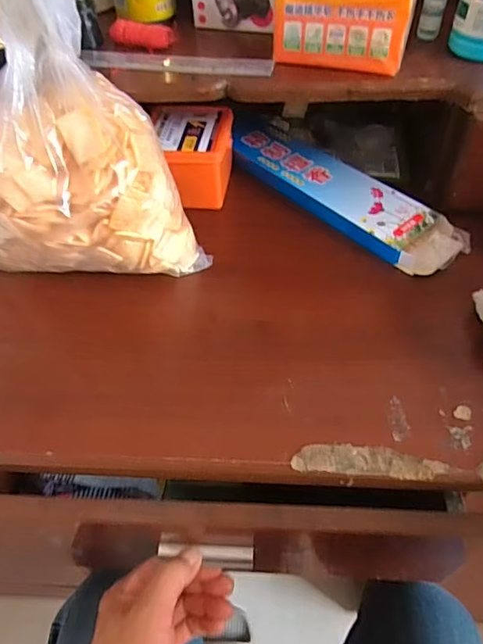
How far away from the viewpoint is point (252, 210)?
1.701 feet

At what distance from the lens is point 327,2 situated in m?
0.399

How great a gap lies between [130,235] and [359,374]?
0.219m

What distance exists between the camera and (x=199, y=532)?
0.403 metres

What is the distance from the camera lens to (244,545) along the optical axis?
39.8 cm

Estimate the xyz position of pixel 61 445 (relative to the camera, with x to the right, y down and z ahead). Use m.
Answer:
(-0.133, 0.092, 0.367)

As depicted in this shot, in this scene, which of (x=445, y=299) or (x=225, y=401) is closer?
(x=225, y=401)

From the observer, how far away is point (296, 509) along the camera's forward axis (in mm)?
363

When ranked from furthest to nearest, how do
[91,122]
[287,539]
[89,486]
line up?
[287,539], [89,486], [91,122]

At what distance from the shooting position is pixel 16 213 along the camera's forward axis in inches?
14.72

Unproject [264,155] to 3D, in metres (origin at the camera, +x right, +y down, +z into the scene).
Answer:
(0.026, -0.189, 0.556)

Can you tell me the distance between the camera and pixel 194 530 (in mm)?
402

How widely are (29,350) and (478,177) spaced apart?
443mm

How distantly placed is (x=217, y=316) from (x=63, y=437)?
6.31 inches

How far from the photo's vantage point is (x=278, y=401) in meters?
0.379

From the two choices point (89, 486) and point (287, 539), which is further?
point (287, 539)

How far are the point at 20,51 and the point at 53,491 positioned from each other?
355 millimetres

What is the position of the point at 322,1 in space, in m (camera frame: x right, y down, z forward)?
(0.067, -0.264, 0.400)

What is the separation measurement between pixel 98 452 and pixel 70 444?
2.3 cm

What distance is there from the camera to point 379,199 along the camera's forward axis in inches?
19.36

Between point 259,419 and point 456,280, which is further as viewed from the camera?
point 456,280

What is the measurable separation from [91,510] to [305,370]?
0.193m

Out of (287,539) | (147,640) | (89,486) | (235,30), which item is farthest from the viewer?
(287,539)
